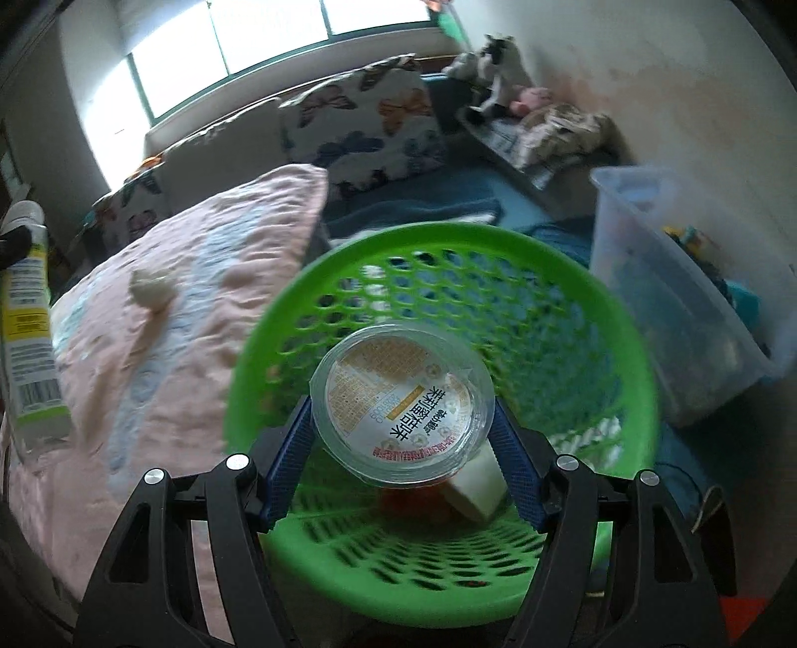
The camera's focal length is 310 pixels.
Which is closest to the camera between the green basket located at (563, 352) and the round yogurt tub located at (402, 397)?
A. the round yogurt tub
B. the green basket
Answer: A. the round yogurt tub
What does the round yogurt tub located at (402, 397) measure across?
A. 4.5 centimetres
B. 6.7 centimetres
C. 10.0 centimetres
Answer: B. 6.7 centimetres
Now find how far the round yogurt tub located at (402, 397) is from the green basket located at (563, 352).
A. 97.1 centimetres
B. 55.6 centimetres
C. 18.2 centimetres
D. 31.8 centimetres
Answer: C. 18.2 centimetres
